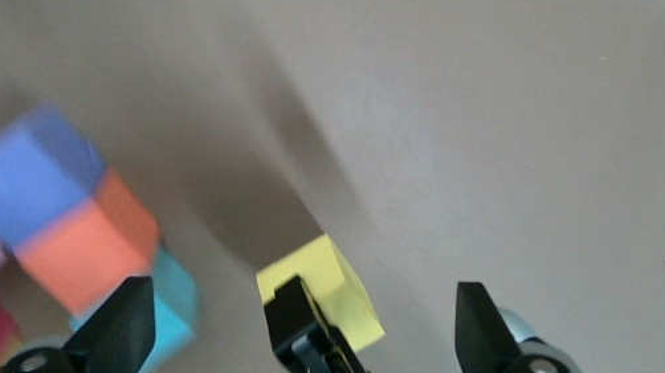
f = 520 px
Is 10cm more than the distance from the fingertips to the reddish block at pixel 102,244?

No

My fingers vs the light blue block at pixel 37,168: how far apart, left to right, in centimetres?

18cm to the left

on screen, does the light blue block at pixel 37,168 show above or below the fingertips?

Above

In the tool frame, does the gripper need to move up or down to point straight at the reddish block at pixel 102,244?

Down

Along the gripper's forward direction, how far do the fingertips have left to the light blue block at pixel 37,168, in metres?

0.15m

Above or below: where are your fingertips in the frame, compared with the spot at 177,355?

Above

